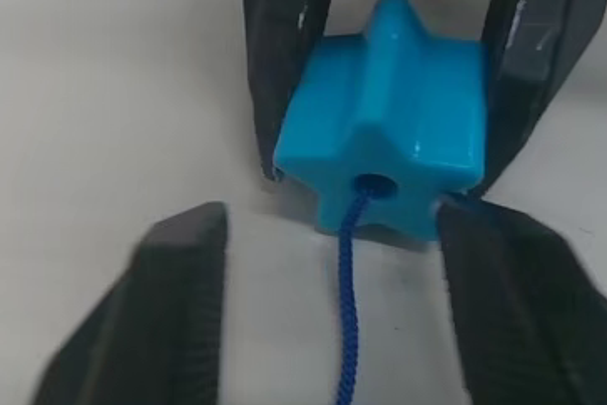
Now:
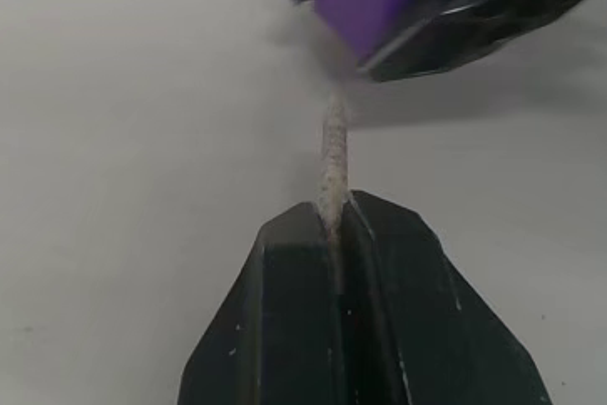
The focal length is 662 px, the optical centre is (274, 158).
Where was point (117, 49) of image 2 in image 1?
[135, 23]
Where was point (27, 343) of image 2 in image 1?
hidden
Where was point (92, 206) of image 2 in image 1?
[118, 208]
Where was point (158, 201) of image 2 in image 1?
[189, 198]
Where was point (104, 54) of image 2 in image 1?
[121, 30]
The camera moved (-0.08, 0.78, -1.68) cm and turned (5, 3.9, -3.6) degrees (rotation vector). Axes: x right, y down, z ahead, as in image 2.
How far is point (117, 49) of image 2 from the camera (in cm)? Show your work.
In image 1: (135, 23)
Lens distortion: small
With the camera's turn undone = (135, 23) rotated by (-5, -3.9, 3.6) degrees = (97, 71)
Disparity in y = 71 - 49 = 22 px
Pixels from centre = 71 - 158 = -87 px
Depth = (focal length · move down - pixels from centre · move ahead) / disparity = (662 · 0.78 - (-87) · (-1.68)) / 22 = (516.36 - 146.16) / 22 = 370.2 / 22 = 16.8 cm
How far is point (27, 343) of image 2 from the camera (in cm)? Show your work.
In image 1: hidden, so can't triangulate
Depth by eye ≈ 11.8 cm
